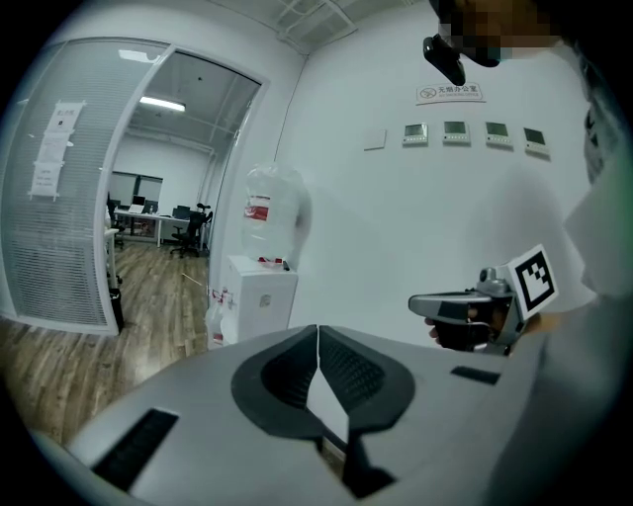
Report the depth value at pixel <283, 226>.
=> 64.9 cm
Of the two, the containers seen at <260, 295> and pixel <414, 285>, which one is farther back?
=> the containers seen at <260, 295>
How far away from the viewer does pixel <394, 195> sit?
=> 43.4 cm
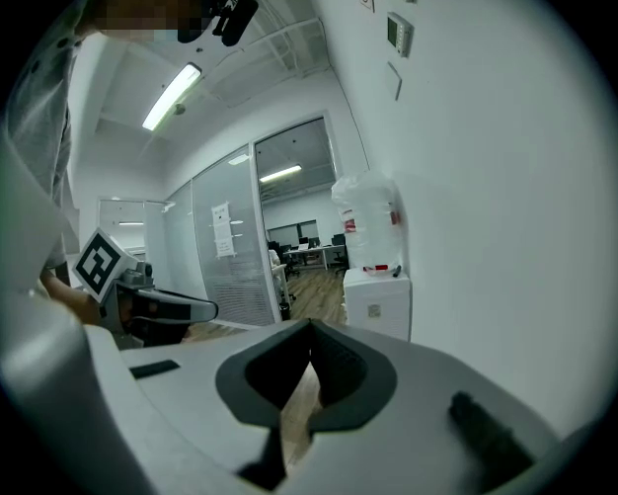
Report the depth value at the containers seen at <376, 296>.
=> 57.0 cm
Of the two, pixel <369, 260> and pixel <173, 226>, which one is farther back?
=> pixel <173, 226>
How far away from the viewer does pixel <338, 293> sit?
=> 266.0 cm
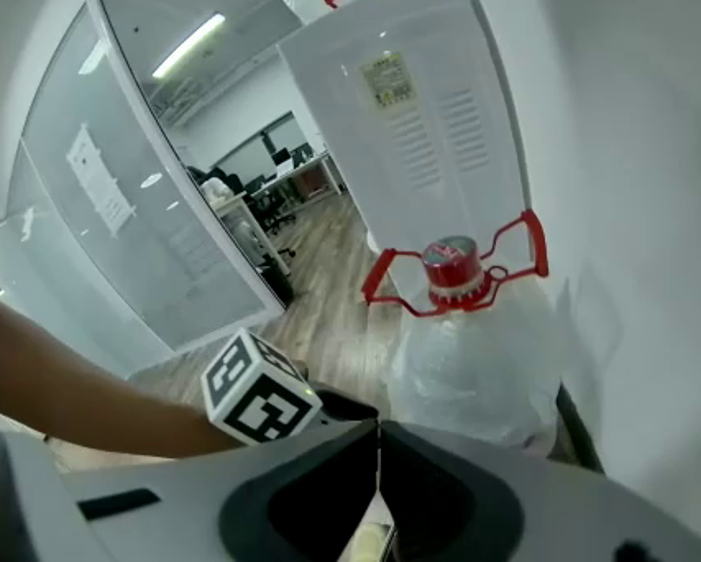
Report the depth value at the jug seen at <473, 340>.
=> 23.7 cm
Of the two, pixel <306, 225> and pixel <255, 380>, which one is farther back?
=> pixel <306, 225>
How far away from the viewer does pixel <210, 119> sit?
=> 338.8 cm
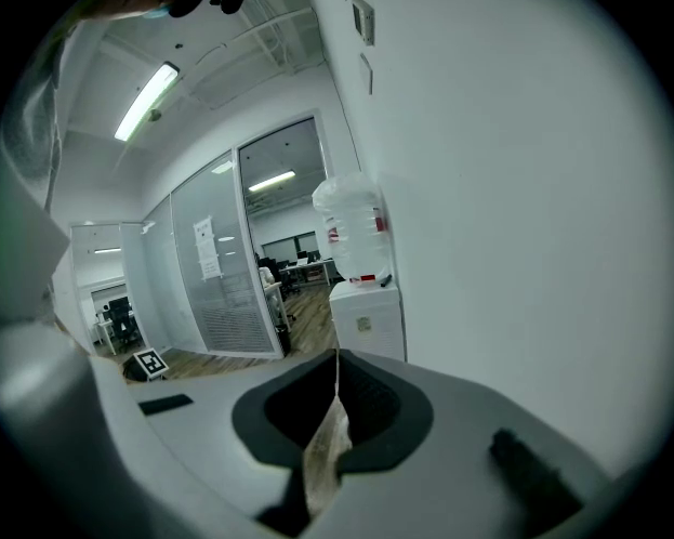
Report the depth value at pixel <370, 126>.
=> 43.5 cm
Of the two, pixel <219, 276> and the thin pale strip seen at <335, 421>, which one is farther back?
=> pixel <219, 276>
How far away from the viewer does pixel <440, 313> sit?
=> 25.2 cm
